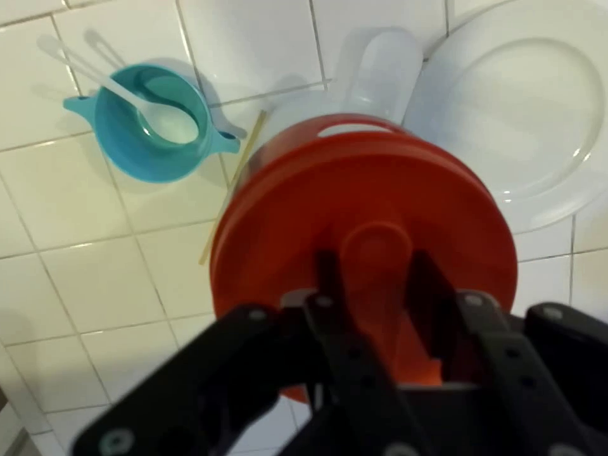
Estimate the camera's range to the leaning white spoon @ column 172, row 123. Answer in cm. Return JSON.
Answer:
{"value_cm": 41.7}
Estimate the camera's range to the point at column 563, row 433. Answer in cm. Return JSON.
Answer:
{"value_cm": 7.4}
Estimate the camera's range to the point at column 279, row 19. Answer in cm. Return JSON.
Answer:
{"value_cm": 40.0}
